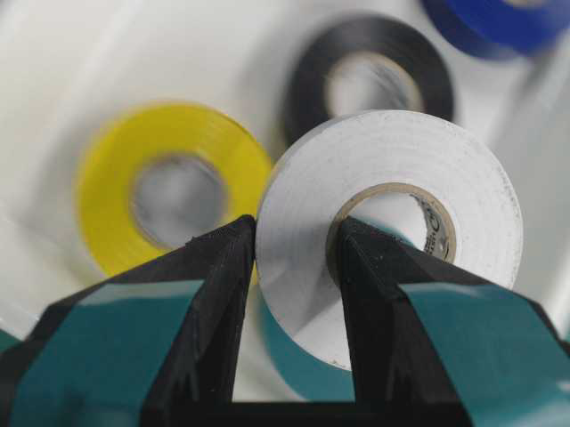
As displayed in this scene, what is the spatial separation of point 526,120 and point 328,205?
0.156m

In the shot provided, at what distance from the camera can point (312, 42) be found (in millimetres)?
225

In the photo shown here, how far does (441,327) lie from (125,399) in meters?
0.042

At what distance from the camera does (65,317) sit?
0.087 meters

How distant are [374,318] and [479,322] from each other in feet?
0.090

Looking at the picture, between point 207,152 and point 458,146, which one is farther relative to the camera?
point 207,152

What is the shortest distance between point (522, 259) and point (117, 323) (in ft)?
0.604

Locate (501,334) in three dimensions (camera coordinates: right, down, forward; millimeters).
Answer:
(29, 16, 72)

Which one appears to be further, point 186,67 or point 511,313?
point 186,67

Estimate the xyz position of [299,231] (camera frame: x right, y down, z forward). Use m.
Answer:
(0.006, 0.005, 0.141)

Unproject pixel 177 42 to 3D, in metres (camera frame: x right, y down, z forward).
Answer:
(-0.040, -0.069, 0.233)

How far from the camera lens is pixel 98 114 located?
0.226m

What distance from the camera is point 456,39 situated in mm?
247

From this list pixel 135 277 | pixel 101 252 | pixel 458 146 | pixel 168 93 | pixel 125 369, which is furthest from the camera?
pixel 168 93

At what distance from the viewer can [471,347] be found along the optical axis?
70mm

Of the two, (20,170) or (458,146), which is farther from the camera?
(20,170)

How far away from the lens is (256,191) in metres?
0.214

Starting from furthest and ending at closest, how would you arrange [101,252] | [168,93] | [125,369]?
[168,93] > [101,252] > [125,369]

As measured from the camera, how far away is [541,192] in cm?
23.2

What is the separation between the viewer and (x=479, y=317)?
0.076 m

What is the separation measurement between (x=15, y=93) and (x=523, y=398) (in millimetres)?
199

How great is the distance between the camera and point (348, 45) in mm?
226

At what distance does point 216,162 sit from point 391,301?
0.449 feet
